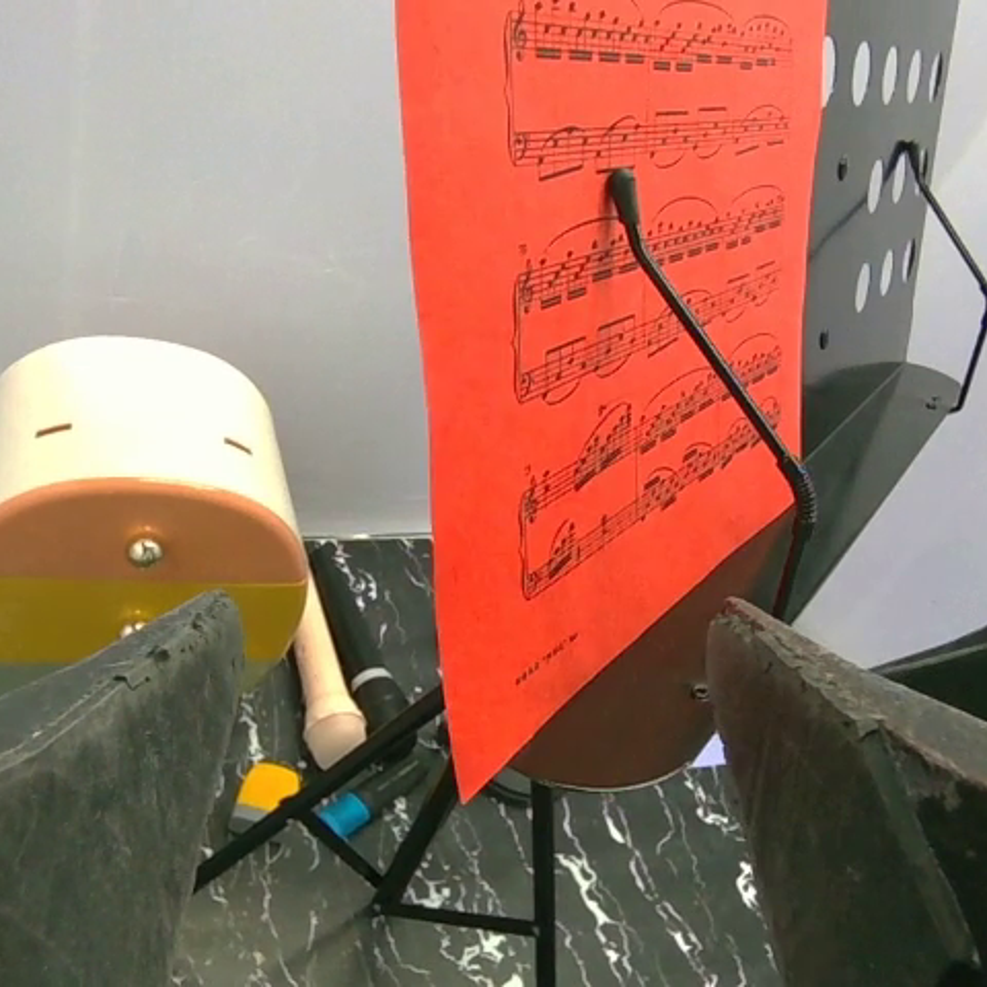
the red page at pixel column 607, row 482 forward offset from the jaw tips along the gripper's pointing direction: 64 mm.
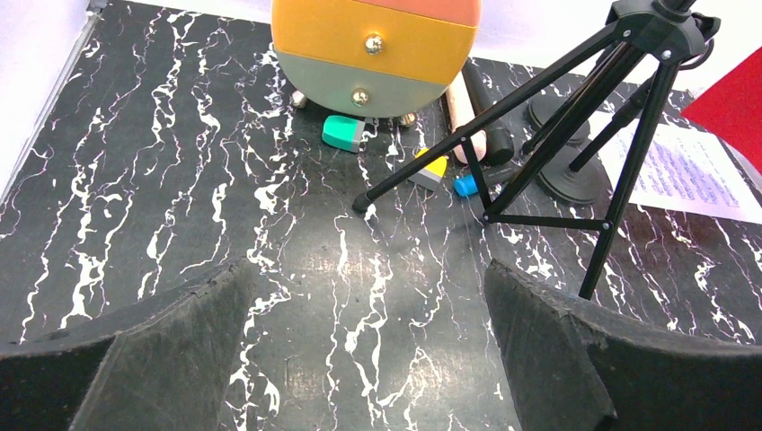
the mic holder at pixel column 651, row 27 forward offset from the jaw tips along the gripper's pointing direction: 196 mm.
